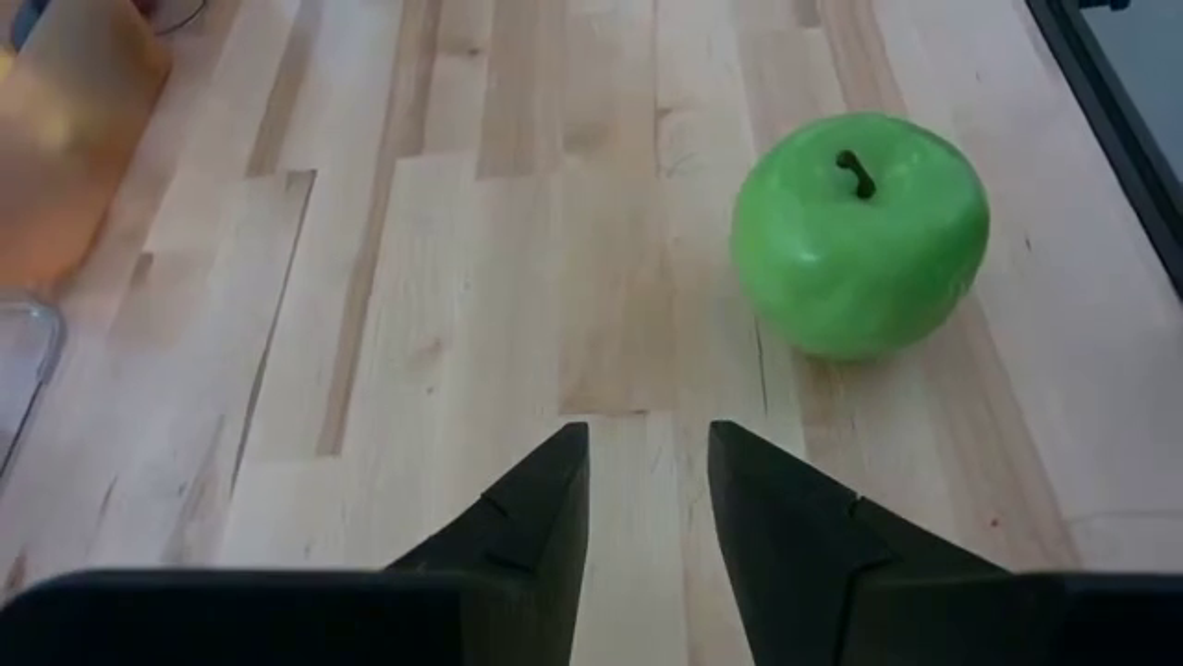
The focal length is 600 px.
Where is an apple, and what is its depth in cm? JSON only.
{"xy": [860, 224], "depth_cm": 16.9}
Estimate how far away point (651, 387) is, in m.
0.230
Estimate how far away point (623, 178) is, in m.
0.278
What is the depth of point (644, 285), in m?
0.250
